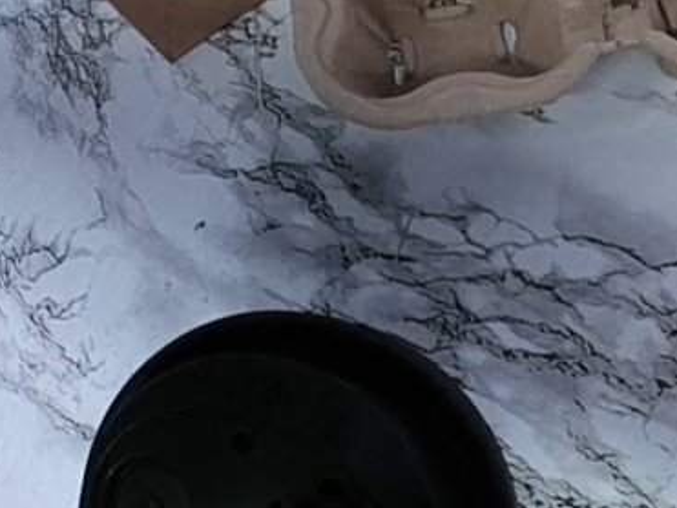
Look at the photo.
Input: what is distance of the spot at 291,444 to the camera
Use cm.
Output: Approx. 9.7 centimeters.
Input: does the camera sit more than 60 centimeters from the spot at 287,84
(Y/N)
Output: N.
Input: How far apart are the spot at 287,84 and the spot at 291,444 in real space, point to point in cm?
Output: Approx. 19.5 centimeters.
